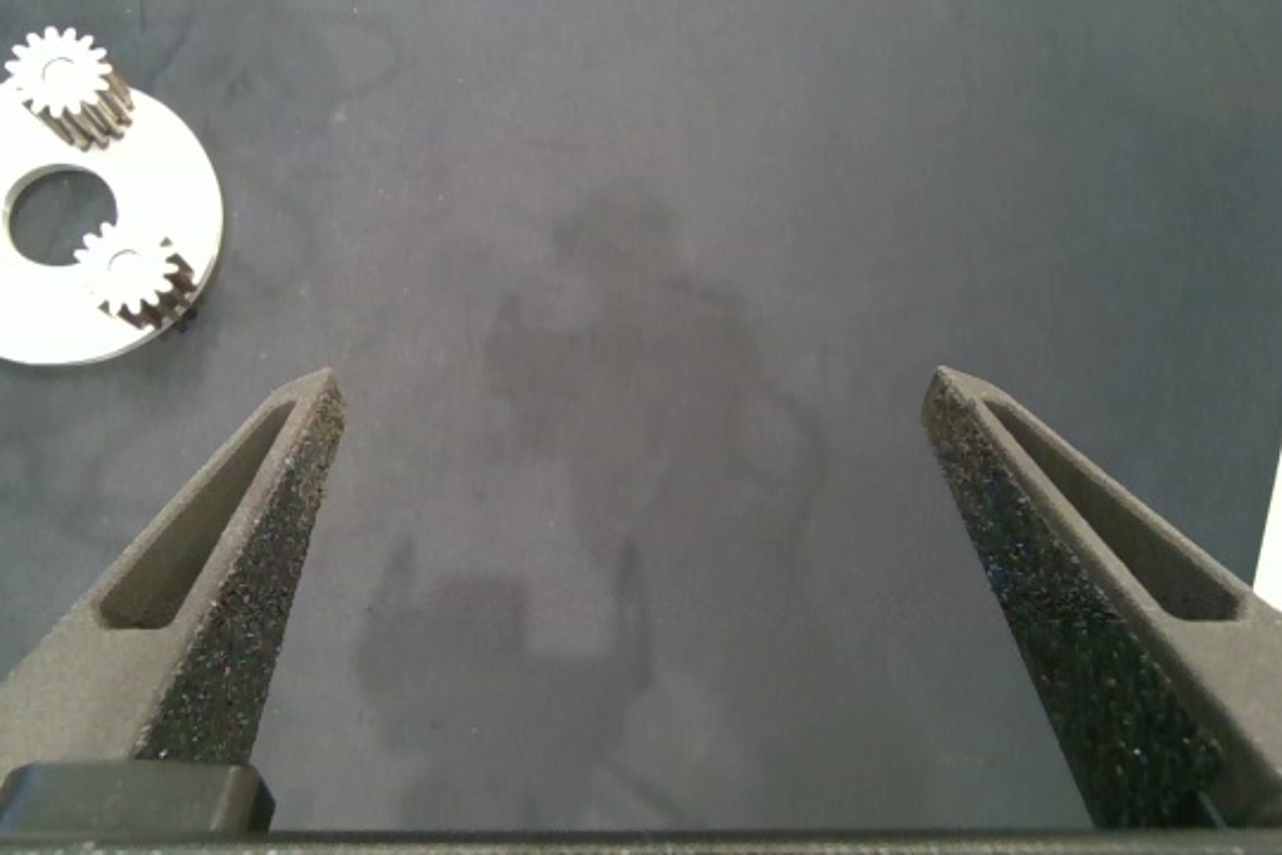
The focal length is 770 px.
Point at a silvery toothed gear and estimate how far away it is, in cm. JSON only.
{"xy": [67, 84], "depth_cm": 32.3}
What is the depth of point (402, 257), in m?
0.369
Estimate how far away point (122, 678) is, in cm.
7.1
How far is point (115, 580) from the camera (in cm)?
8.2
